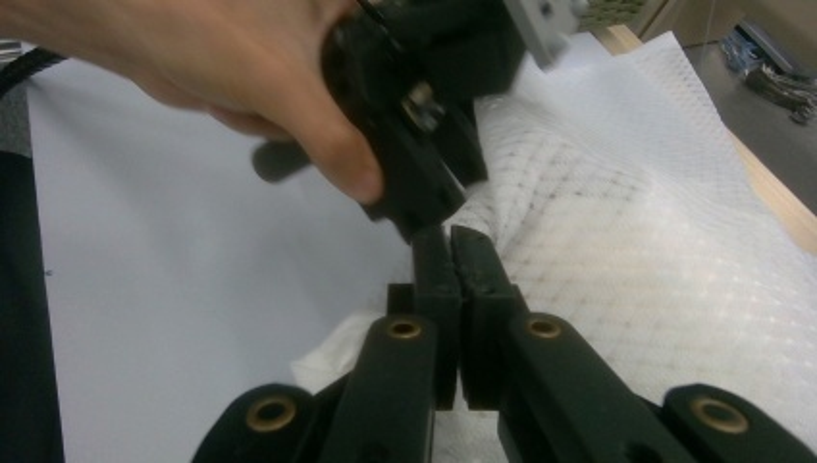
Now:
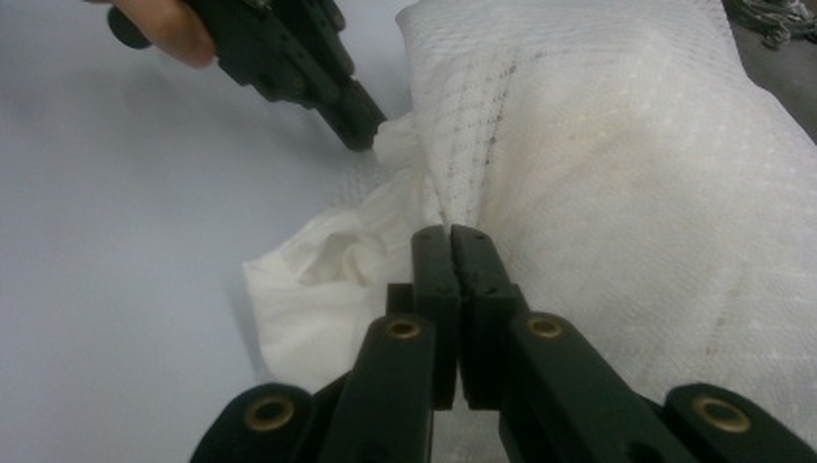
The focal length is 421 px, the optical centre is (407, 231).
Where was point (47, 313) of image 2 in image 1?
[148, 360]
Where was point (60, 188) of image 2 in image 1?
[164, 249]
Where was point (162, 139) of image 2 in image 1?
[249, 210]
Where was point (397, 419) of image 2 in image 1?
on the gripper
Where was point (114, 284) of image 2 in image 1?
[203, 338]
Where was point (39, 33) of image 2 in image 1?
[157, 114]
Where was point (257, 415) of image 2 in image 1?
on the gripper
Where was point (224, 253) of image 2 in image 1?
[296, 316]
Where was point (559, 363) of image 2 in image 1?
on the gripper
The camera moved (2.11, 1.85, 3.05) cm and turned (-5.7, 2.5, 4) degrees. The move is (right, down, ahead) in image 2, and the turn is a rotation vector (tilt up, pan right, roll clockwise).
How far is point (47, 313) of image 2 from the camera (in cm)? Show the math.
In image 1: (148, 360)
Lens distortion: small
With the camera's turn undone = (148, 360) rotated by (5.7, -2.5, -4) degrees = (138, 336)
Disparity in x = 138 − 47 = 91 px
Pixels from centre = 138 − 407 = -269 px
Depth = (focal length × move right − pixels from centre × move ahead) / disparity = (421 × 2.11 − (-269) × 3.05) / 91 = (888.31 − (-820.45)) / 91 = 1708.76 / 91 = 18.8 cm
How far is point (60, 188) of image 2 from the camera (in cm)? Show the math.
In image 1: (164, 249)
Lens distortion: small
With the camera's turn undone = (164, 249) rotated by (5.7, -2.5, -4) degrees = (140, 225)
Disparity in x = 140 − 60 = 80 px
Pixels from centre = 140 − 407 = -267 px
Depth = (focal length × move right − pixels from centre × move ahead) / disparity = (421 × 2.11 − (-267) × 3.05) / 80 = (888.31 − (-814.35)) / 80 = 1702.66 / 80 = 21.3 cm
